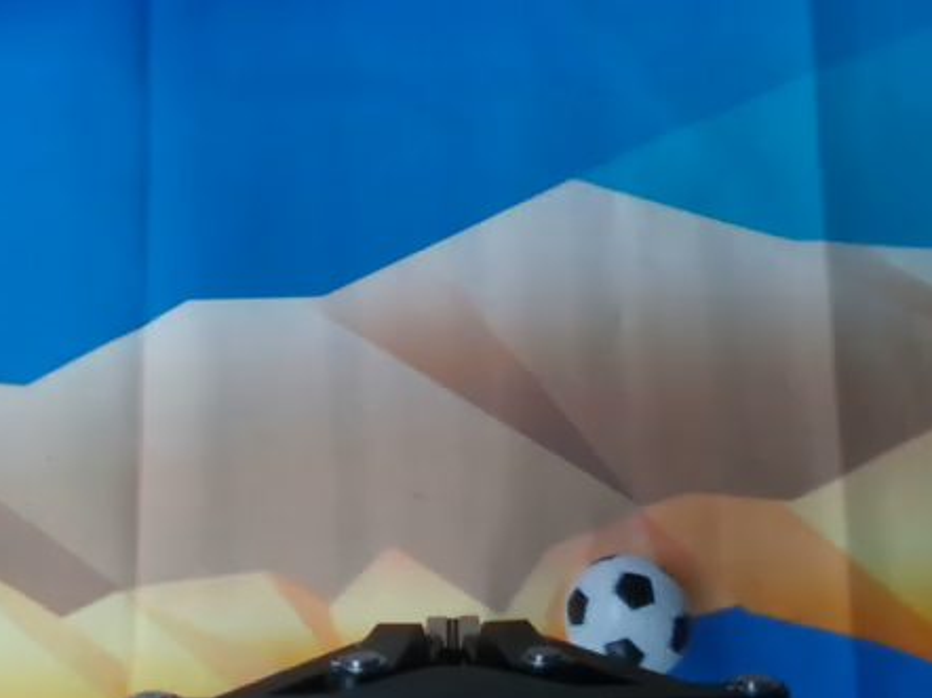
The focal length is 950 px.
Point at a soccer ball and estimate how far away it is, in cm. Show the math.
Position in the image: (629, 623)
Edges: (572, 589), (688, 628)
Size in pixels = sqrt((688 - 572)^2 + (628 - 589)^2) = 122 px
Physical size ≈ 3.3 cm
Depth = focal length * physical size / size in pixels = 950 * 3.3 / 122 = 25.7 cm
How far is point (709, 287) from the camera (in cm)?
30.3
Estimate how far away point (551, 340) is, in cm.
30.1
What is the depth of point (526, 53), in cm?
31.0
